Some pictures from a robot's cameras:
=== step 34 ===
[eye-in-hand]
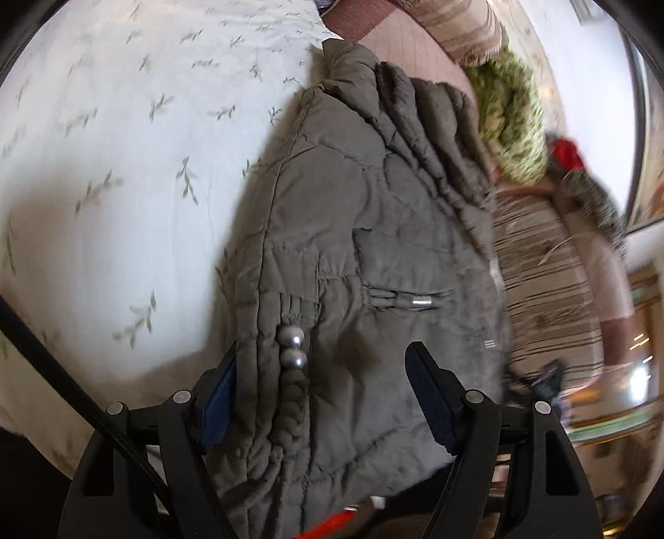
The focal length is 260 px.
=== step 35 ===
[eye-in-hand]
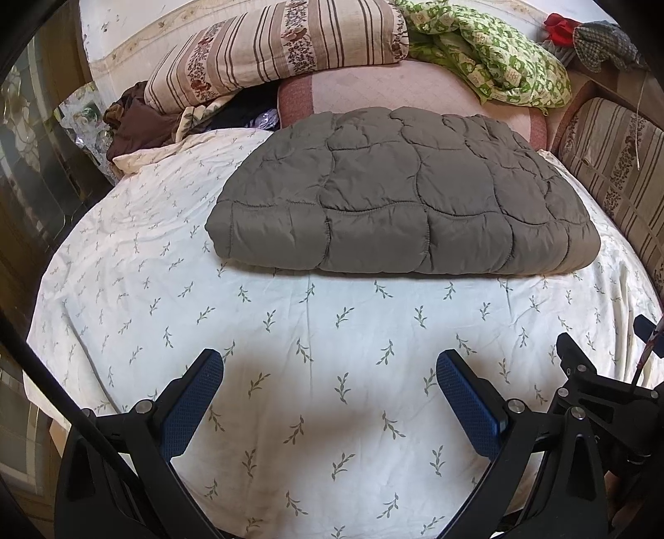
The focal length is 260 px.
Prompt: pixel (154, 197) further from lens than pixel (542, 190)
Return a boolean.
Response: true

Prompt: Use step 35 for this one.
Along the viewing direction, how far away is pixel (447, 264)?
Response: ~23.6 centimetres

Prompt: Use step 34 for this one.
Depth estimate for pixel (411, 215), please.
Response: ~23.0 centimetres

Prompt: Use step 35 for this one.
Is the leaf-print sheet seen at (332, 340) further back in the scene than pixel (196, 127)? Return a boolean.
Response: false

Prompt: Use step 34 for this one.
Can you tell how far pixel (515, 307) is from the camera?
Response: ~65.7 centimetres

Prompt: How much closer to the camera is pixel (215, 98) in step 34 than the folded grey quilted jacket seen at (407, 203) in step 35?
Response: 10.6 centimetres

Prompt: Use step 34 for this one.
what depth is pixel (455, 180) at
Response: ~29.4 centimetres

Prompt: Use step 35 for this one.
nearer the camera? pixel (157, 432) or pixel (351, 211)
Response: pixel (157, 432)

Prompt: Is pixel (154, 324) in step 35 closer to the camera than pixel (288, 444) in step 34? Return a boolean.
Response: false

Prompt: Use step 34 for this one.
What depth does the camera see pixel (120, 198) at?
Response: ~6.8 centimetres

